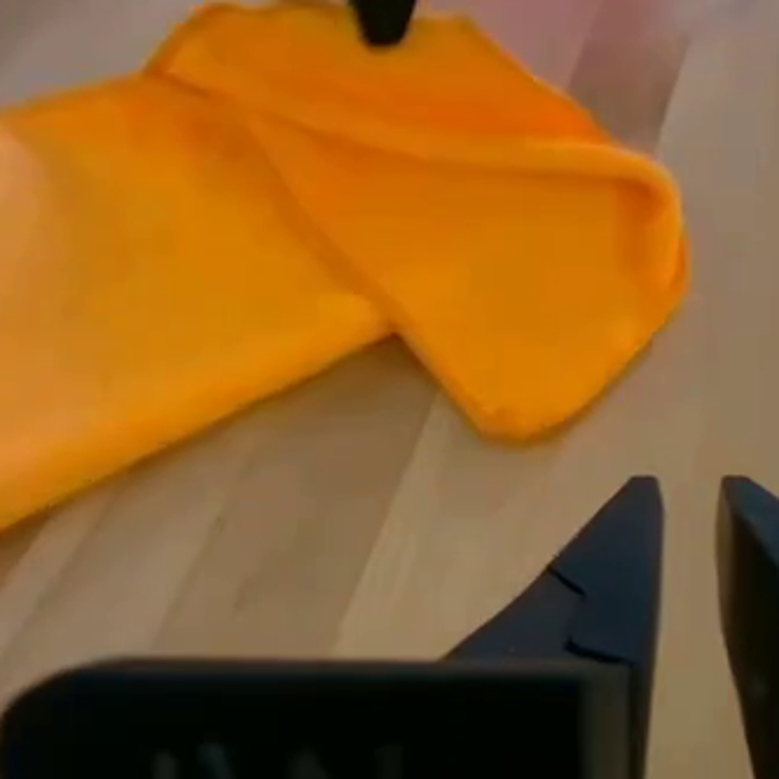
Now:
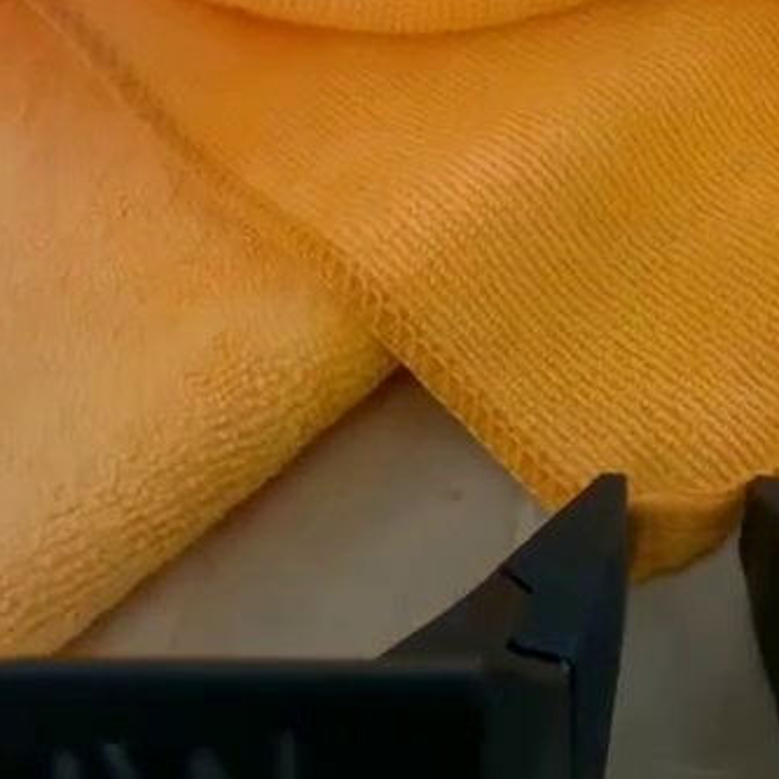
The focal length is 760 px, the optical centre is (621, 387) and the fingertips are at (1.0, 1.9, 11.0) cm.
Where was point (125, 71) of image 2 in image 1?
[269, 162]
